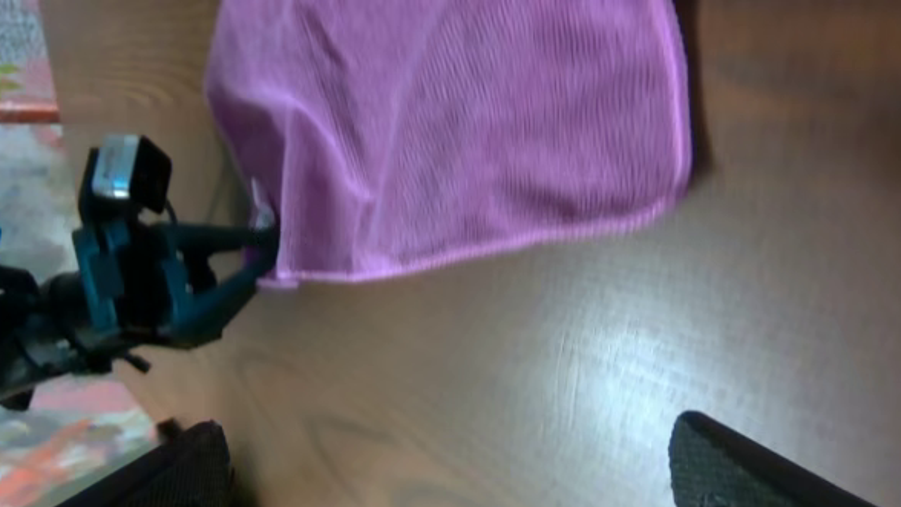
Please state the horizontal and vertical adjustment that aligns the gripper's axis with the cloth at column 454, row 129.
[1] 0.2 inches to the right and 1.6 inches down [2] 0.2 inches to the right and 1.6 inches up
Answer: [2]
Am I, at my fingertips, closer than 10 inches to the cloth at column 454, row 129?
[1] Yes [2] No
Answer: [1]
